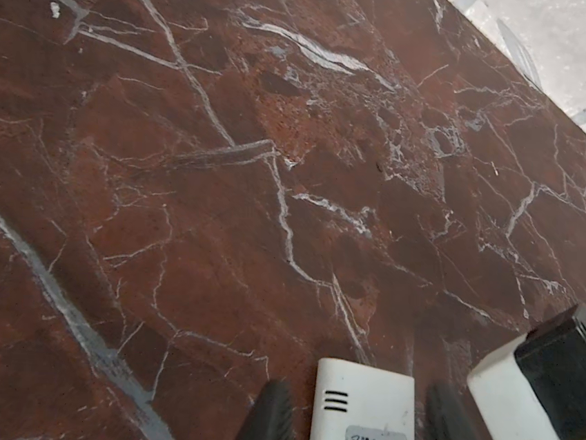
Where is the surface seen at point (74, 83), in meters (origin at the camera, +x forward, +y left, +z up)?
(0.233, 0.102, 0.062)

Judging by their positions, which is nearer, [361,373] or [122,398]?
[122,398]

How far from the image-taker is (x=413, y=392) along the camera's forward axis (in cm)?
24.9

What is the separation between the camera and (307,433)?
0.775 feet

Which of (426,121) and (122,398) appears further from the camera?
(426,121)

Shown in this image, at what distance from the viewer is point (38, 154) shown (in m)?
0.217

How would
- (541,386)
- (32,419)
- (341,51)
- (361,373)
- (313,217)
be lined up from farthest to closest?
1. (341,51)
2. (313,217)
3. (361,373)
4. (32,419)
5. (541,386)

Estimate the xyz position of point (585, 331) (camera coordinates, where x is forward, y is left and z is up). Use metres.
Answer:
(0.150, -0.099, -0.035)

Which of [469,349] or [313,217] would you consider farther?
[469,349]

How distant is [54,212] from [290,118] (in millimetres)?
134

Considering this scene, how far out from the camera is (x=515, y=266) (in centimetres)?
34.5

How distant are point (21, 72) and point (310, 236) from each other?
0.157 meters

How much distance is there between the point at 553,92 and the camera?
509mm

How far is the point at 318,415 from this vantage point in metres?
0.228

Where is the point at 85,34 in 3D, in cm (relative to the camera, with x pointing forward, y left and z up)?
(24.4, 10.3, 8.9)

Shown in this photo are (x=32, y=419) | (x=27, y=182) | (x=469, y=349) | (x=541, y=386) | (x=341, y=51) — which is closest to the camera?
(x=541, y=386)

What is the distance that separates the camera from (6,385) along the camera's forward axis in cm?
19.1

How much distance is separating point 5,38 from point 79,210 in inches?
3.29

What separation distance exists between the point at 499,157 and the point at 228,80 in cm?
24.6

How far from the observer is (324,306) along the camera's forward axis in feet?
0.851

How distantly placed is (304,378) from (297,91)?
15.9 cm

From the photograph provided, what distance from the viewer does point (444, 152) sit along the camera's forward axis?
1.145ft

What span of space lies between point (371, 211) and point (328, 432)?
12.1cm
